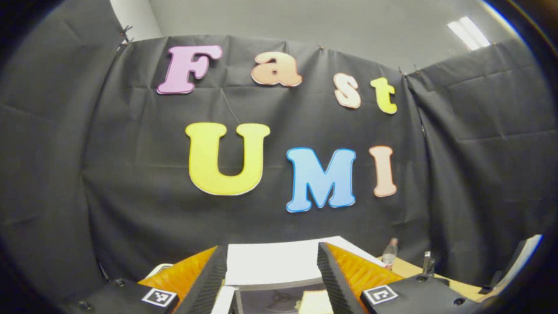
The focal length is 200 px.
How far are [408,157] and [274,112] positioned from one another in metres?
0.909

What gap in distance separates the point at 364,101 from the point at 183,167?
1037mm

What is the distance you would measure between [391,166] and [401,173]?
0.345 feet

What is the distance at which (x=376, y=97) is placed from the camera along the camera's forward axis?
3.488 ft

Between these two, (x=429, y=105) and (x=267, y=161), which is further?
(x=429, y=105)

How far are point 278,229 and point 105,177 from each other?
2.623ft

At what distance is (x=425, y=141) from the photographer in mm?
1050

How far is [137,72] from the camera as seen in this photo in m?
0.685

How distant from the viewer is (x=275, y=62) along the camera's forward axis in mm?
908

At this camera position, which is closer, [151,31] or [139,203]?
[139,203]

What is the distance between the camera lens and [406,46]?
1.895 m

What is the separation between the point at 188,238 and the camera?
656mm

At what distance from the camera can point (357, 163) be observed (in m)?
0.943

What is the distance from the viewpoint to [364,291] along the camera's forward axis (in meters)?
0.067

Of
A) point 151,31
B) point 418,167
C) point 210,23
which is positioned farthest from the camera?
point 210,23

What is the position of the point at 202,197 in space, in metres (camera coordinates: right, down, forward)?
(-0.301, 0.179, 0.706)

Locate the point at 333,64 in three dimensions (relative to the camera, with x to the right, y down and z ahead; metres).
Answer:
(0.332, -0.634, 1.013)

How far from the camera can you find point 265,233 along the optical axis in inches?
29.93

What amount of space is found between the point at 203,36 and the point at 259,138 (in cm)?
75.5

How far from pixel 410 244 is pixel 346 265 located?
1.239 meters

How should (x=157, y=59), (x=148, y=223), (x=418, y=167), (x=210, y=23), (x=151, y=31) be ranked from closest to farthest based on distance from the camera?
(x=148, y=223)
(x=157, y=59)
(x=418, y=167)
(x=151, y=31)
(x=210, y=23)

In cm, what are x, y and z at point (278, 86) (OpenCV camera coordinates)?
(0.2, -39.0, 89.0)

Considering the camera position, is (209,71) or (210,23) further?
(210,23)
